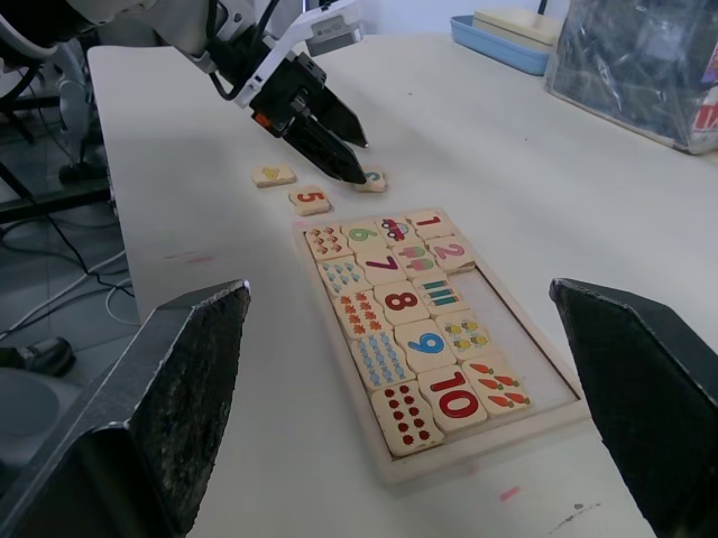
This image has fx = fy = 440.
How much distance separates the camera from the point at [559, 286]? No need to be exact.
Around 95 mm
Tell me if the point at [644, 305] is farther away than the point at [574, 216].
No
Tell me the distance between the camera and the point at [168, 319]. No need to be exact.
Around 71 mm
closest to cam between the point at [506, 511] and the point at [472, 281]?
The point at [506, 511]
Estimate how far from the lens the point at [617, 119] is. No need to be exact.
Around 545 mm
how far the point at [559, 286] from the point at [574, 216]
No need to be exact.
Around 323 mm
